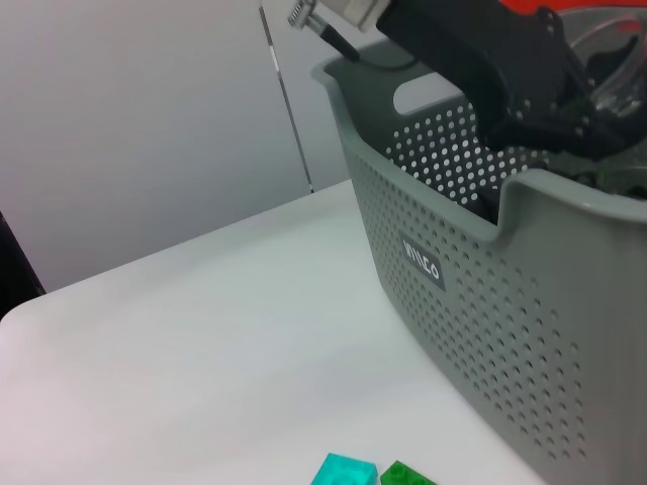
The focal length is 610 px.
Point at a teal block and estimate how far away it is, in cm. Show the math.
Position in the image: (340, 470)
Opposite edges: (319, 469), (376, 469)
Size in pixels = 376 - 319 = 57 px
True size ≈ 3.4 cm
Distance = focal length × true size / size in pixels = 610 × 3.4 / 57 = 36.4 cm
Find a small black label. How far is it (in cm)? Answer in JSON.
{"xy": [423, 260], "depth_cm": 35.2}
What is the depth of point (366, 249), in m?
0.589
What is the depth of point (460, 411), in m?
0.385
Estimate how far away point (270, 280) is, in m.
0.583
